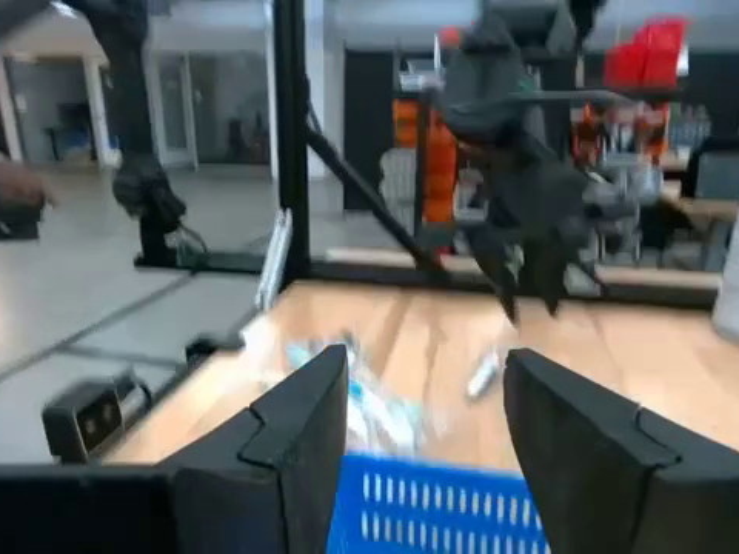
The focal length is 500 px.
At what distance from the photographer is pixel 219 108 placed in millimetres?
5025

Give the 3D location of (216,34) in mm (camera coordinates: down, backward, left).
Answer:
(-2355, -4825, 1487)

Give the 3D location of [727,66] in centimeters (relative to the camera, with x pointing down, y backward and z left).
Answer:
(-151.4, -351.7, -257.9)

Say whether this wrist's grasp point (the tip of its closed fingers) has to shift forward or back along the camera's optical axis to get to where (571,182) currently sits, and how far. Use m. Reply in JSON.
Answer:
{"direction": "forward", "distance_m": 0.253}

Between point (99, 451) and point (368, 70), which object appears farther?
point (368, 70)

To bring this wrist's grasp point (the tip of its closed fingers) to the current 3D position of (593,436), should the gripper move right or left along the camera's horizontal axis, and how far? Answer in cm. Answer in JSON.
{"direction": "right", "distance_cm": 1.8}

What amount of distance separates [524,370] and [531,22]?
399 mm

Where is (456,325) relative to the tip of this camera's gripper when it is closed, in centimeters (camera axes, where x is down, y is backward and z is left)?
(4.1, -51.0, -9.7)

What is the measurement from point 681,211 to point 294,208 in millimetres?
2005

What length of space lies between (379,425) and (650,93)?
2.08 m

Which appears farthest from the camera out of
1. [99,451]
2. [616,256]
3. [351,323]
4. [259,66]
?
[259,66]

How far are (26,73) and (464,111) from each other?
613.7 centimetres

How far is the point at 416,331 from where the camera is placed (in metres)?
0.60

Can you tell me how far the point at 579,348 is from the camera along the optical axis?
0.56 metres

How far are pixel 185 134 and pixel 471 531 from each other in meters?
5.51

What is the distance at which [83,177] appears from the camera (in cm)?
538.6

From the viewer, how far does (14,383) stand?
2.08 m

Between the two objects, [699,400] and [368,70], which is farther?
[368,70]

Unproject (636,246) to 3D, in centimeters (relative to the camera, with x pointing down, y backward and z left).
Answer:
(-12.9, -211.7, -115.2)

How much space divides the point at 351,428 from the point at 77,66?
19.211 ft

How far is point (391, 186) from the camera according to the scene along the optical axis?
2795mm

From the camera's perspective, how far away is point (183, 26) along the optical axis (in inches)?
191.64

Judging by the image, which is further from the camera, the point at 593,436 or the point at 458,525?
the point at 458,525

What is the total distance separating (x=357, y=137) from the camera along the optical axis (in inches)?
153.53

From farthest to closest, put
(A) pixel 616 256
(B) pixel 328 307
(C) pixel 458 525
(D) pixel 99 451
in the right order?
(A) pixel 616 256, (B) pixel 328 307, (D) pixel 99 451, (C) pixel 458 525

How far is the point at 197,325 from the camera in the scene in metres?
2.65

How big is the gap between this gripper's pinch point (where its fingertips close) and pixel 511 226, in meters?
0.32
